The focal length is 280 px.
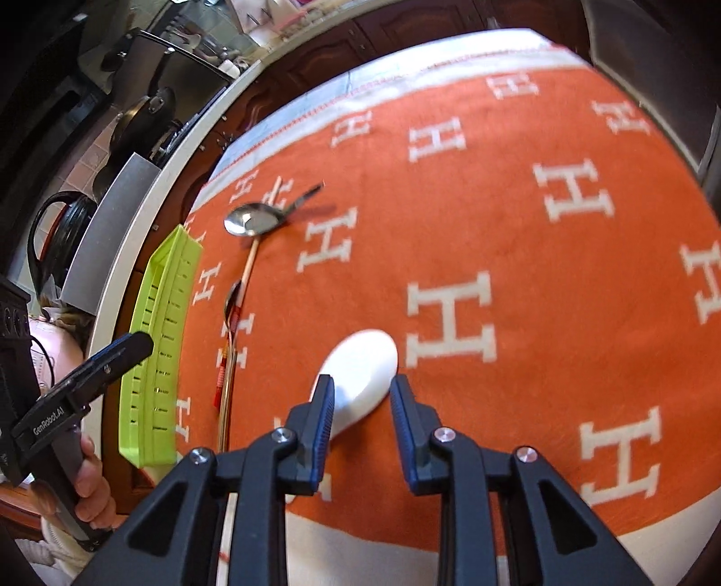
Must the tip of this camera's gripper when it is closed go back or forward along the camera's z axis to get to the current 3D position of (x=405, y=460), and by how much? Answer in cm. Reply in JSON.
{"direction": "back", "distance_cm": 5.1}

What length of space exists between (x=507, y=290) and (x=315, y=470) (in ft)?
0.38

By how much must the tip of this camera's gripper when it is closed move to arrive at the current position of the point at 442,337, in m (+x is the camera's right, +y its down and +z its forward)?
(0.039, -0.023, 0.003)

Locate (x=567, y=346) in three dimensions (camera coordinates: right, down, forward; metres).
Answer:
(0.094, 0.016, 0.099)

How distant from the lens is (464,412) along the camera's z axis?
0.11 metres

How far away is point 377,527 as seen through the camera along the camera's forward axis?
10.9 cm

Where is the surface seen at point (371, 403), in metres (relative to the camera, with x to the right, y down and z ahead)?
(0.005, 0.046, 0.133)

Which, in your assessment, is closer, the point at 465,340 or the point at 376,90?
the point at 465,340

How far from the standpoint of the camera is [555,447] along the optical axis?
0.09 meters

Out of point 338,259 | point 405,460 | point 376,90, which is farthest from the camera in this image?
point 376,90

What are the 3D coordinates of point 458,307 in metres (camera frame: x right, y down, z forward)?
(0.049, -0.002, 0.133)

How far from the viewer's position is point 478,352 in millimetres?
120

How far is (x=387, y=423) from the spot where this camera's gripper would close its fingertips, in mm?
23

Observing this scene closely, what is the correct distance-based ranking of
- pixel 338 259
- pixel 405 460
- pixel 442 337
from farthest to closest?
pixel 338 259, pixel 442 337, pixel 405 460

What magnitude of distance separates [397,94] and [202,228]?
1.073 feet

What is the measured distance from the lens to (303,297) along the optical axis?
18.9 centimetres

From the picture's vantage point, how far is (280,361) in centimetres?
18.0

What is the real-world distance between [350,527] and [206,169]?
0.70m

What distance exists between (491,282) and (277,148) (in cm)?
33.9

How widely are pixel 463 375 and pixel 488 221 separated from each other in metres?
0.09

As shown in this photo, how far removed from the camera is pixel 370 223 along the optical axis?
0.599ft

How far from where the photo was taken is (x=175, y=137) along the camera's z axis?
0.56 meters

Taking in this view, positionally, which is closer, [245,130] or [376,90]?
[376,90]

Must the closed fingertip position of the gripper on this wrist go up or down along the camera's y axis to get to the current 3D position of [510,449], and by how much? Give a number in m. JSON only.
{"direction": "down", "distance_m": 0.024}

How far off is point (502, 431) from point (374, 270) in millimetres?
115

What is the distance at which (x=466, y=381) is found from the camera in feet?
0.39
